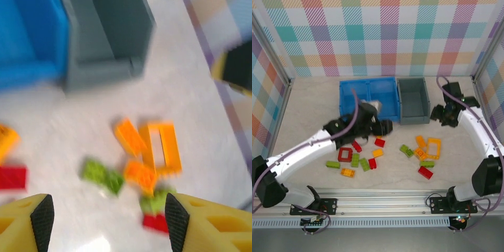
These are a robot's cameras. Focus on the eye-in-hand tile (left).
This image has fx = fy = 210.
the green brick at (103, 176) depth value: 0.320m
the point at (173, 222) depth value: 0.085m
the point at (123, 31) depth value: 0.383m
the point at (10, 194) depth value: 0.259m
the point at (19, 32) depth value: 0.319m
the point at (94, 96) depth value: 0.371m
